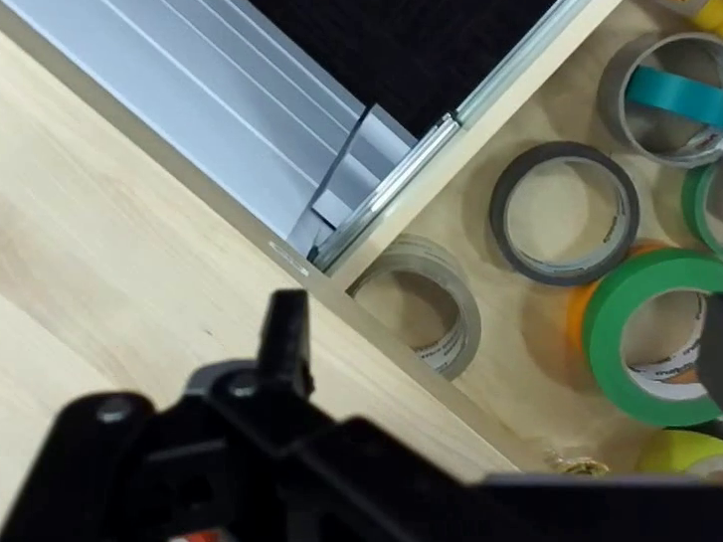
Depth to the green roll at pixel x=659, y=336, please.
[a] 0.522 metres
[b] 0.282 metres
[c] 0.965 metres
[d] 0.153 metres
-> [a]
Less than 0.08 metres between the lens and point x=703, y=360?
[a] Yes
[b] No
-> [b]
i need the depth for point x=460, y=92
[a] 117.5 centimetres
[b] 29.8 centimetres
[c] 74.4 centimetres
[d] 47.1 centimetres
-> [a]
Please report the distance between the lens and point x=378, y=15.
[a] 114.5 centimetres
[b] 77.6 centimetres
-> [a]
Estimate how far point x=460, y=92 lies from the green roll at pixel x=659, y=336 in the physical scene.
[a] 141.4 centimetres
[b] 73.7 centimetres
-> [b]
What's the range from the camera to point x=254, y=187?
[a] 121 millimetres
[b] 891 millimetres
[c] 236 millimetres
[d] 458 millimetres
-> [d]
